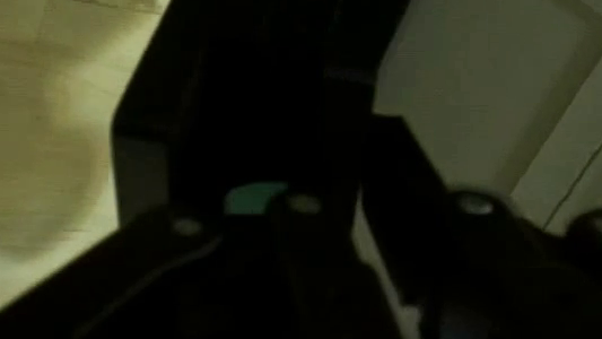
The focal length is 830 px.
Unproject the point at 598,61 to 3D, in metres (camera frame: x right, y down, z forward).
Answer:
(0.258, -0.097, 0.767)

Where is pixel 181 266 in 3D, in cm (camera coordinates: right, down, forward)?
(-1.6, 1.3, 11.2)

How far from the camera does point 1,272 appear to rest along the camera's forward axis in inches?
16.16

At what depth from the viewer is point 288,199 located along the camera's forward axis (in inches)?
5.19

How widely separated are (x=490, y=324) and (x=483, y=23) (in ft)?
2.701

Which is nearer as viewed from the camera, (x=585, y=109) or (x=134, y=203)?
(x=134, y=203)

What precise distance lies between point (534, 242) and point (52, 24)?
0.828 feet

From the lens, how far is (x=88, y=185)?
15.58 inches

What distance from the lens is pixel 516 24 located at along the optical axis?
85.4 cm

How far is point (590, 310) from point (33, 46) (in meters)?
0.279

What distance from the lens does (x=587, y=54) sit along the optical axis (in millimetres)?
777

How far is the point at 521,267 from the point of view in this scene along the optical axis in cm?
11.2

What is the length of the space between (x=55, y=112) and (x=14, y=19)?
0.174 feet

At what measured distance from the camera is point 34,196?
386 millimetres

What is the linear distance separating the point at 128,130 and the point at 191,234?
0.102 ft

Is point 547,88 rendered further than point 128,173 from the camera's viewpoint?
Yes

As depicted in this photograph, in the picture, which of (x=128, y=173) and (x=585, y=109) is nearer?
(x=128, y=173)

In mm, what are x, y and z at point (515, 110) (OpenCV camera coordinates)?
(206, -60, 845)

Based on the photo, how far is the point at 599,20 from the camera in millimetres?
768

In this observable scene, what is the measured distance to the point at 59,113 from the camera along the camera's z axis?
360 mm
